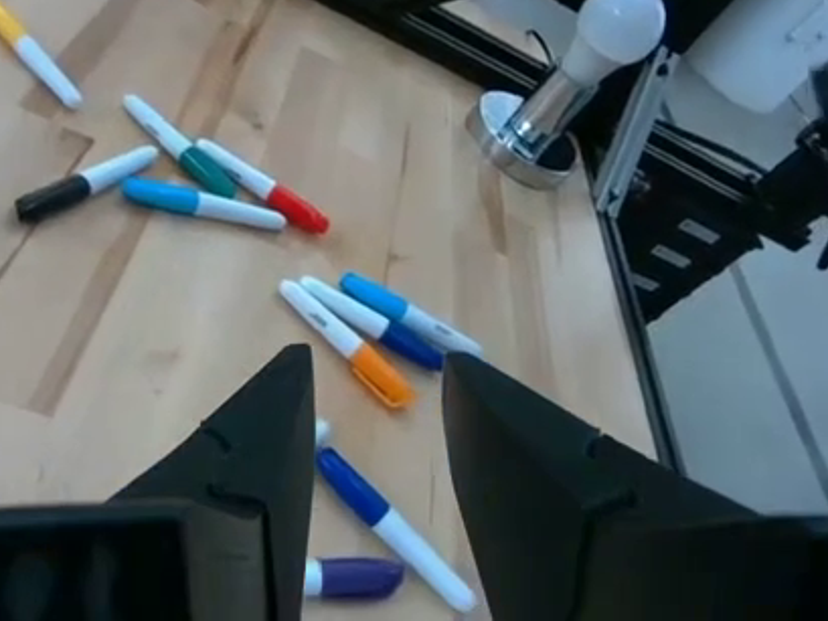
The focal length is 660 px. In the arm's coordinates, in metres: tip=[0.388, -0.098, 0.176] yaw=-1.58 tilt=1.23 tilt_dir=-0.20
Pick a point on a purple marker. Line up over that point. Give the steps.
Purple marker: at (365, 579)
Going straight down, the gripper lands: below the picture
Offset right in the picture ≈ 0.084 m
Offset up in the picture ≈ 0.035 m
Picture right, in the arm's axes = (cos(yaw), sin(yaw)) = (cos(-1.58), sin(-1.58)) = (-0.009, -1.000)
Picture up, in the arm's axes = (-sin(yaw), cos(yaw)) = (1.000, -0.009)
Move = offset right × picture right + offset up × picture up = 0.084 × (-0.009, -1.000) + 0.035 × (1.000, -0.009) = (0.034, -0.084) m
New position = tip + move = (0.388, -0.098) + (0.034, -0.084) = (0.422, -0.182) m
Distance to move = √(0.034² + (-0.084)²) = 0.091 m
Lined up before moving (within 0.02 m)? 0.091 ≥ 0.02, so no
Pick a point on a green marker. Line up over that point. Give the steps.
Green marker: at (197, 164)
Going straight down, the gripper lands: below the picture
Offset right in the picture ≈ -0.020 m
Offset up in the picture ≈ 0.230 m
Picture right, in the arm's axes = (cos(yaw), sin(yaw)) = (cos(-1.58), sin(-1.58)) = (-0.009, -1.000)
Picture up, in the arm's axes = (-sin(yaw), cos(yaw)) = (1.000, -0.009)
Move = offset right × picture right + offset up × picture up = -0.020 × (-0.009, -1.000) + 0.230 × (1.000, -0.009) = (0.230, 0.018) m
New position = tip + move = (0.388, -0.098) + (0.230, 0.018) = (0.618, -0.080) m
Distance to move = √(0.230² + 0.018²) = 0.231 m
Lined up before moving (within 0.02 m)? 0.231 ≥ 0.02, so no
